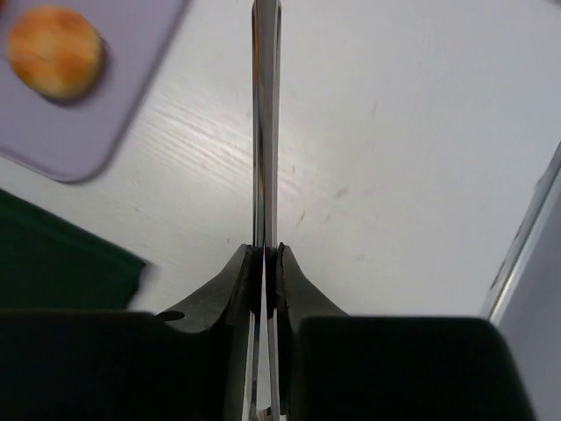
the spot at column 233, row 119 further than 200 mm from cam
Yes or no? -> Yes.
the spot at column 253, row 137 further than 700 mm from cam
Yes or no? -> No.
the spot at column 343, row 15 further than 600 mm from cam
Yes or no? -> No.
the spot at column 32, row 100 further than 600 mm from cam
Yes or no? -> No.
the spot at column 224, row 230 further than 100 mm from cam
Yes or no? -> Yes.
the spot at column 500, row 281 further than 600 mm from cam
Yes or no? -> No.
